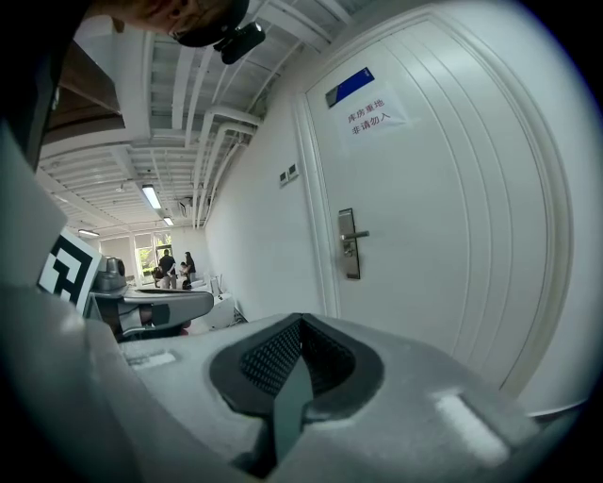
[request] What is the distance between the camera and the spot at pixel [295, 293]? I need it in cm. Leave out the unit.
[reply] 100.0
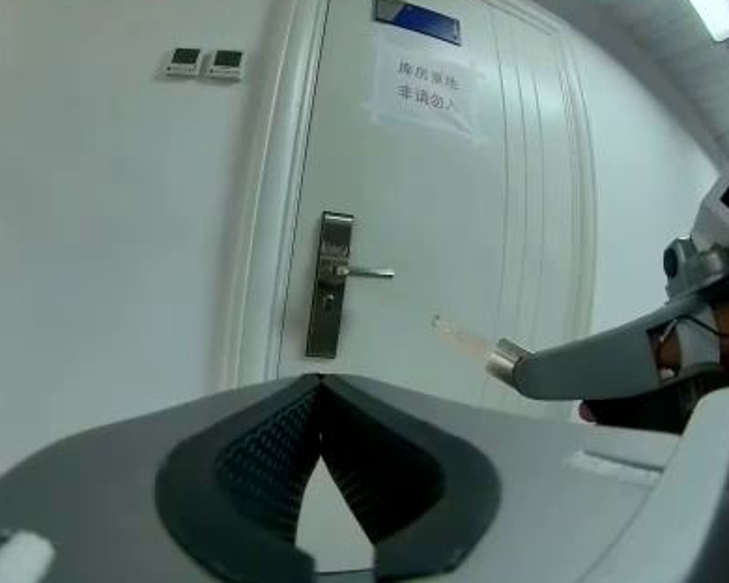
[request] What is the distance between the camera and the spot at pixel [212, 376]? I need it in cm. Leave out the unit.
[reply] 56.4
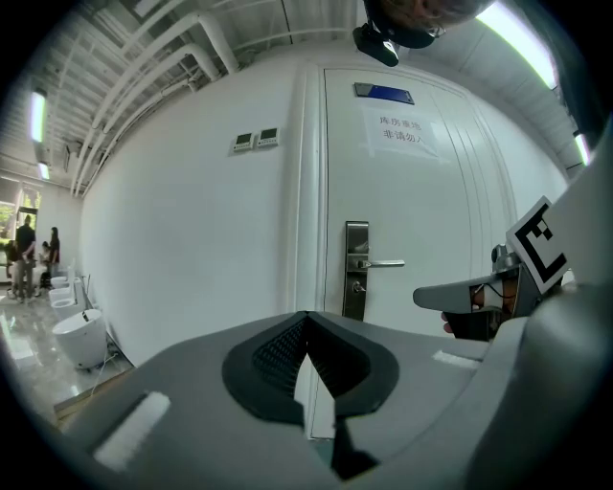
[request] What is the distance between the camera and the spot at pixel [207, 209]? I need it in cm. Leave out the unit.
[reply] 49.8
